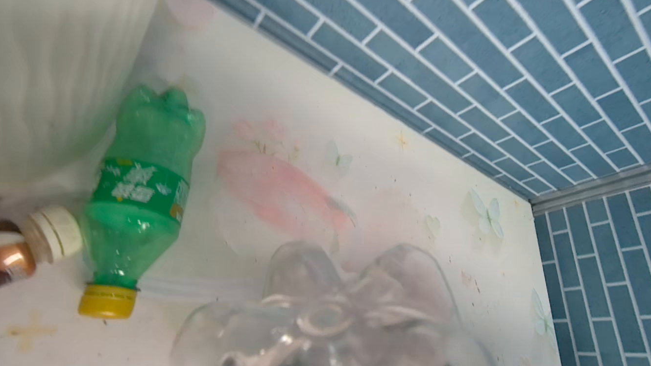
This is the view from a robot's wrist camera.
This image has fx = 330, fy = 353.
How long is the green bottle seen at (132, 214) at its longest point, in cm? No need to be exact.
That's around 16 cm.

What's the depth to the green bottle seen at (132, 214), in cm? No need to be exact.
Around 22 cm.

